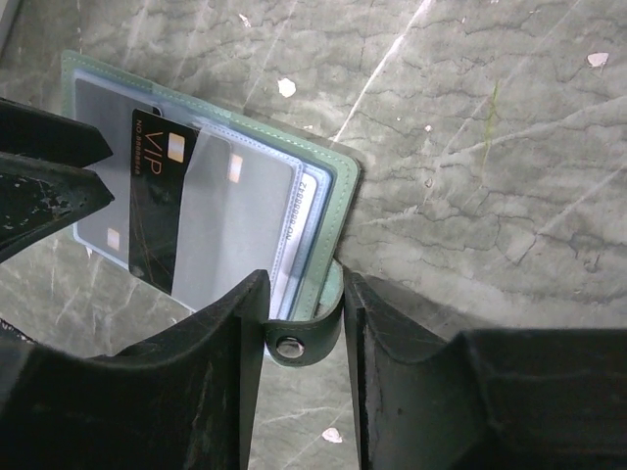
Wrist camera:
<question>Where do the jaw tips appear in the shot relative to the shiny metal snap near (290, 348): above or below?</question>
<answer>above</answer>
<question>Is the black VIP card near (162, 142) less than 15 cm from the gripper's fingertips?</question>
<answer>yep</answer>
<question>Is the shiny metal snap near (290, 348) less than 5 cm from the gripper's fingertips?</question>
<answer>yep</answer>
